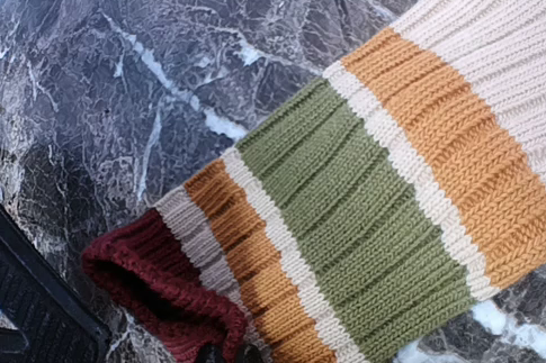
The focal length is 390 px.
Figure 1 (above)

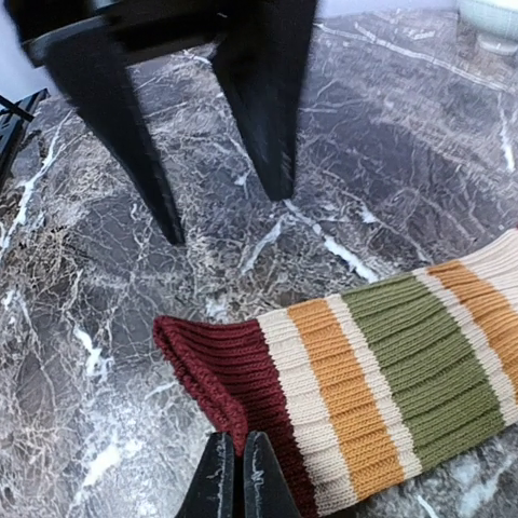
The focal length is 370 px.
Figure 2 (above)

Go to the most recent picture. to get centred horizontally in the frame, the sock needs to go left.
